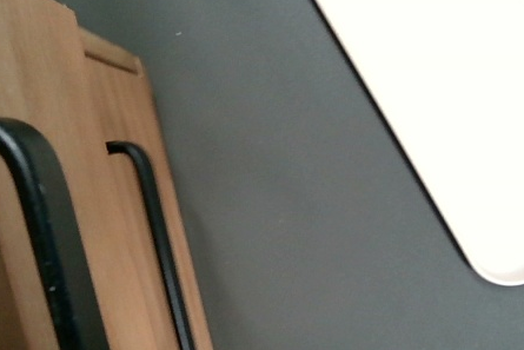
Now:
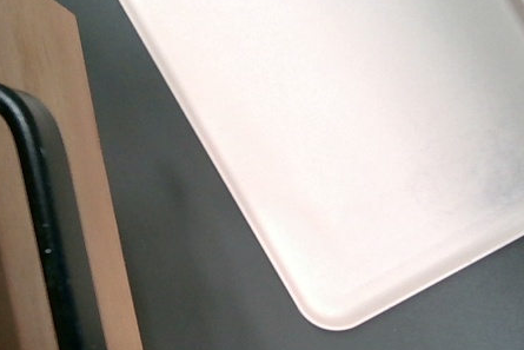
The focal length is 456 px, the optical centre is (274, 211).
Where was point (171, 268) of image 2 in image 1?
[333, 226]
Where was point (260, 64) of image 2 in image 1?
[434, 8]
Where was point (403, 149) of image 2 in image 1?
out of view
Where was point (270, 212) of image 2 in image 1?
[440, 166]
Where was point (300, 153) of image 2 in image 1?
[475, 104]
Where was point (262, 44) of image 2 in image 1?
out of view
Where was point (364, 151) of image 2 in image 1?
out of view
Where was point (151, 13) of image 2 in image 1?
out of view
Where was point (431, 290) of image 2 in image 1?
out of view
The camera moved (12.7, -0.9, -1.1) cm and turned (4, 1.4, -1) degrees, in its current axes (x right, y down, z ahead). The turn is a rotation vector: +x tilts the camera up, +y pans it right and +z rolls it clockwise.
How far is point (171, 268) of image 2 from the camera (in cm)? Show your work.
In image 1: (333, 226)
Lens distortion: small
Without the rotation = (333, 226) rotated by (-4, -1.4, 1) degrees = (321, 259)
Parallax in x = 321 − 171 = 150 px
Pixels from centre = 321 − 274 = 47 px
Depth = (focal length × move right − pixels from centre × move ahead) / parallax = (456 × 12.7 − 47 × (-1.1)) / 150 = (5791.2 − (-51.7)) / 150 = 5842.9 / 150 = 39.0 cm
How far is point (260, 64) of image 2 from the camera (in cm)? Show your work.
In image 1: (434, 8)
Lens distortion: small
Without the rotation = (434, 8) rotated by (-4, -1.4, 1) degrees = (420, 49)
Parallax in x = 420 − 260 = 160 px
Pixels from centre = 420 − 274 = 146 px
Depth = (focal length × move right − pixels from centre × move ahead) / parallax = (456 × 12.7 − 146 × (-1.1)) / 160 = (5791.2 − (-160.6)) / 160 = 5951.8 / 160 = 37.2 cm
